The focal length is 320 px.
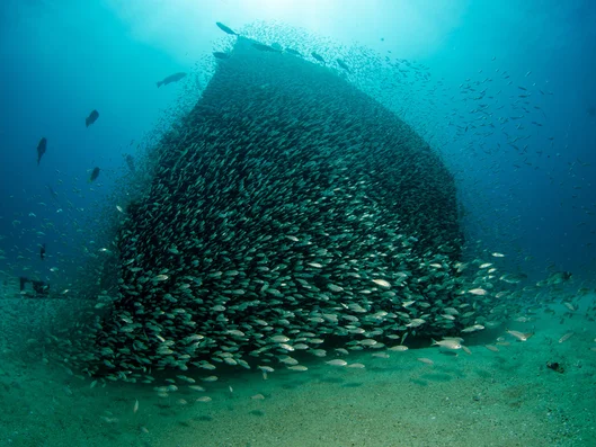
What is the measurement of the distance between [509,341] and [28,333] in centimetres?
1032

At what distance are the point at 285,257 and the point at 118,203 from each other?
161 inches

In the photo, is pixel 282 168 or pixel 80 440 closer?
pixel 80 440

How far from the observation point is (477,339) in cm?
771

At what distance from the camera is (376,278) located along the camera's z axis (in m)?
6.39

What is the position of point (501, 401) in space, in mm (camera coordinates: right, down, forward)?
(2623, 2292, 4261)

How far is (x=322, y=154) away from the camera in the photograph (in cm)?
785

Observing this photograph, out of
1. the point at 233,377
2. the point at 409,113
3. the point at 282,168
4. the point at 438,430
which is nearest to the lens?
the point at 438,430

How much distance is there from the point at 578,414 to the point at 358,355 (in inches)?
126

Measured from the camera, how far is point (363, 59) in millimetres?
14175

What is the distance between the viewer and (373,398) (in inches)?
186

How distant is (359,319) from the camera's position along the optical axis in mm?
6222

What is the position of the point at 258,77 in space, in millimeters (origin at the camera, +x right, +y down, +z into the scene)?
(-1105, -4087, 9016)

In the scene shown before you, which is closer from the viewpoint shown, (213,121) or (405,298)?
(405,298)

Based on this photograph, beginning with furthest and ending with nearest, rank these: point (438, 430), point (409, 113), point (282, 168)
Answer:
point (409, 113)
point (282, 168)
point (438, 430)

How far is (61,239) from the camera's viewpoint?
8806 mm

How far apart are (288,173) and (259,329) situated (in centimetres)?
338

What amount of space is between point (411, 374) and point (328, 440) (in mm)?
1871

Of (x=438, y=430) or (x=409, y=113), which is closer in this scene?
(x=438, y=430)

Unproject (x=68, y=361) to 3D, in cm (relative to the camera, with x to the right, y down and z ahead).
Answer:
(-437, 263, 603)

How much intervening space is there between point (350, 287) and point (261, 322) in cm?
198

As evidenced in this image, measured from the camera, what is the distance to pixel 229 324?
562cm

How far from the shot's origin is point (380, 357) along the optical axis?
5.97 metres
